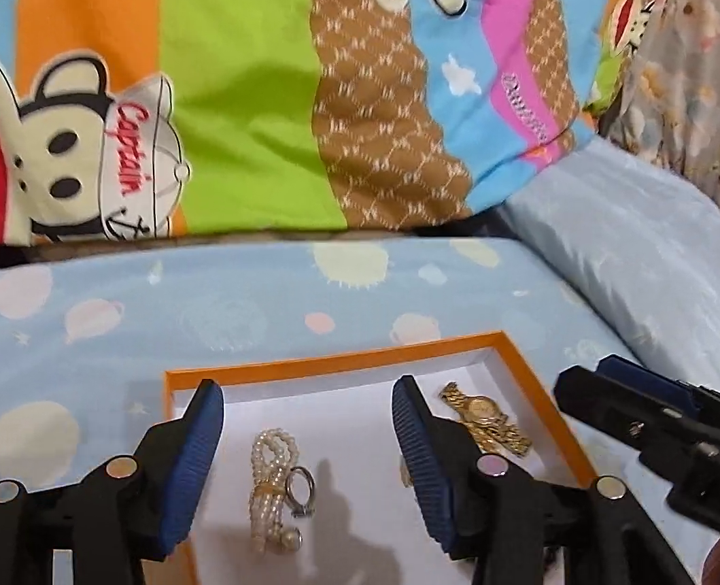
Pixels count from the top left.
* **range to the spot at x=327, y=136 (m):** 0.390
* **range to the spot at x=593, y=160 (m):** 0.666
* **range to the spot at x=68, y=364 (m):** 0.186
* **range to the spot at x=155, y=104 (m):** 0.295
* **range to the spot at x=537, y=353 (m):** 0.306
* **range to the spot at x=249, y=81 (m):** 0.328
